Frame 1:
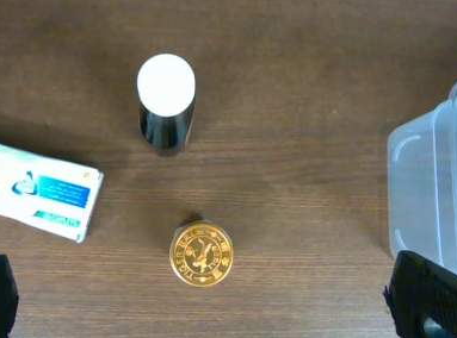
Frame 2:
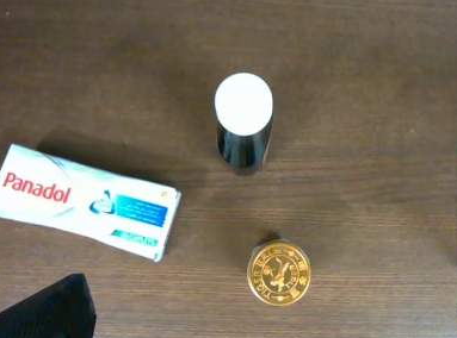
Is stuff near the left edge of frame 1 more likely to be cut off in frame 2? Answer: no
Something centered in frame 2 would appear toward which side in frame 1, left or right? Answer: left
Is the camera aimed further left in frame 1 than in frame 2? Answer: no
